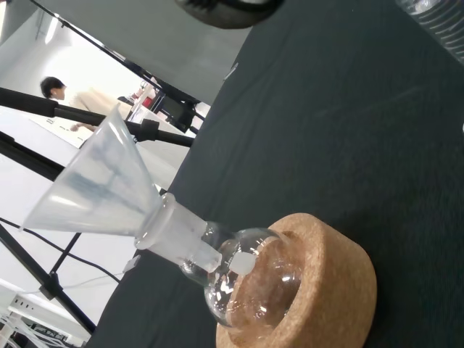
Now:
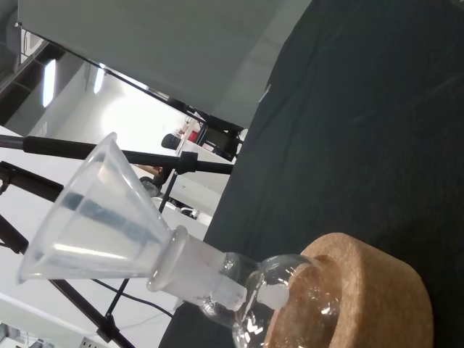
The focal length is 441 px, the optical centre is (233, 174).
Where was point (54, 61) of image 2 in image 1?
[4, 3]
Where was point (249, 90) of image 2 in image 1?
[213, 65]
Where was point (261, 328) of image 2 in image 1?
[232, 288]
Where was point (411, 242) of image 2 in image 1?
[363, 227]
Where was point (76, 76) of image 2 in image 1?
[27, 22]
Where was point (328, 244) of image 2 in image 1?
[295, 222]
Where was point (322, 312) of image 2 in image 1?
[282, 279]
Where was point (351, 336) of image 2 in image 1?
[311, 299]
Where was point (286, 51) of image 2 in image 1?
[257, 32]
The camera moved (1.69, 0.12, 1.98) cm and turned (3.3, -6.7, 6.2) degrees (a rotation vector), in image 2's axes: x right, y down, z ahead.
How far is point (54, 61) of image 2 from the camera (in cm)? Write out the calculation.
Match in image 1: (4, 3)
Lens distortion: small
With the camera's turn undone = (4, 3) rotated by (-3.3, 6.7, -6.2) degrees = (55, 61)
Parallax in x = 55 − 54 = 1 px, too small to triangulate
Estimated depth ≈ 516.8 cm
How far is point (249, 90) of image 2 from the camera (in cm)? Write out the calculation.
Match in image 1: (213, 65)
Lens distortion: small
With the camera's turn undone = (213, 65) rotated by (-3.3, 6.7, -6.2) degrees = (254, 92)
Parallax in x = 254 − 249 = 5 px, too small to triangulate
Estimated depth ≈ 134.0 cm
